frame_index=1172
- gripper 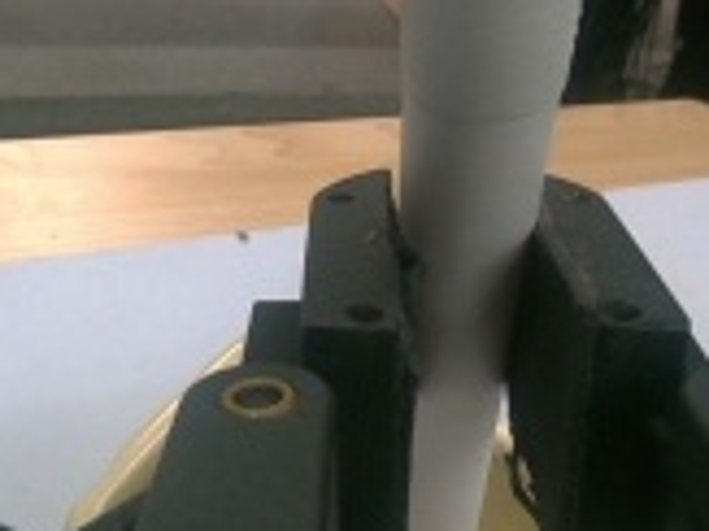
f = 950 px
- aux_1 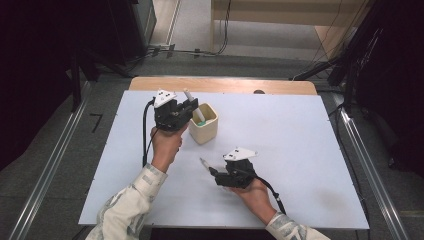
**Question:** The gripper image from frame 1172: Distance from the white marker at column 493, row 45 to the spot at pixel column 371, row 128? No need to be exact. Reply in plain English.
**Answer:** roughly 0.44 metres

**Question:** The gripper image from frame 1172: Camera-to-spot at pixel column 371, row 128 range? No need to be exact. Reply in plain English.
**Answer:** 0.52 metres, roughly.

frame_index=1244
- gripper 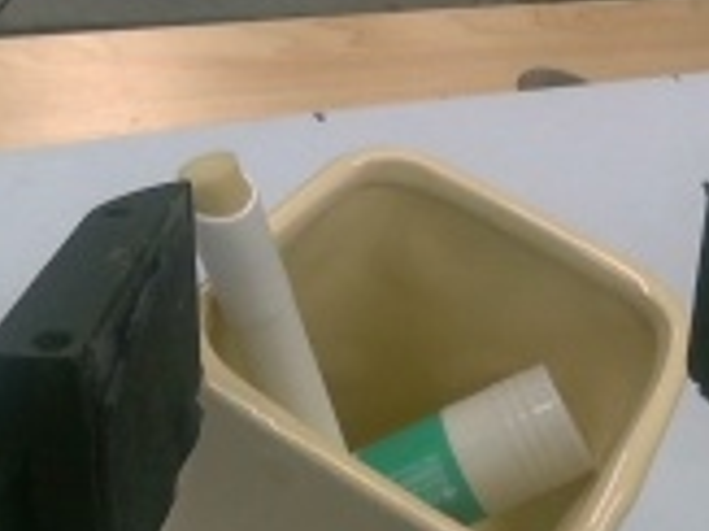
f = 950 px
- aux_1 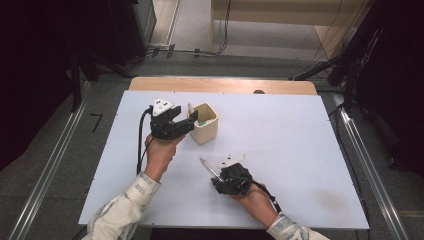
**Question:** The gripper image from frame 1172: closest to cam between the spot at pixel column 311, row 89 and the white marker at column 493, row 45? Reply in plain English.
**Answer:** the white marker at column 493, row 45

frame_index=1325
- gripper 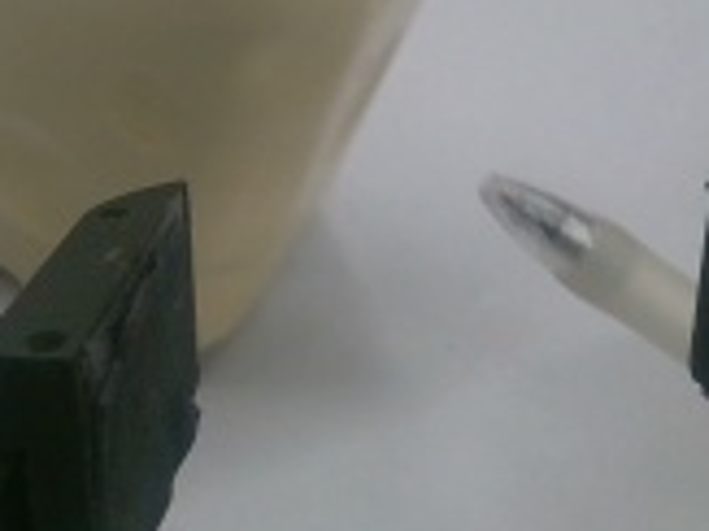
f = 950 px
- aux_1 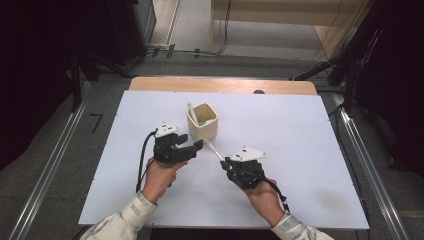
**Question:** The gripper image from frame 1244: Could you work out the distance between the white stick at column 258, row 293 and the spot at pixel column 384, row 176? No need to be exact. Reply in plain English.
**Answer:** Around 0.06 metres, point to point.

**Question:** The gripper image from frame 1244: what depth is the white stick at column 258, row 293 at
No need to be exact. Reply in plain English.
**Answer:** Its depth is about 0.16 metres.

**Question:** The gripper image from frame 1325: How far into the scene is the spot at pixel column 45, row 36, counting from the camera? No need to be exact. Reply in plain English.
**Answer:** Close to 0.14 metres.

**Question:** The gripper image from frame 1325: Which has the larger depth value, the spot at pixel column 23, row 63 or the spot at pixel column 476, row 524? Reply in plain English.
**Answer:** The farther one is the spot at pixel column 476, row 524.

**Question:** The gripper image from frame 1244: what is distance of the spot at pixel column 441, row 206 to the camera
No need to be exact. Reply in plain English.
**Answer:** Roughly 0.21 metres.

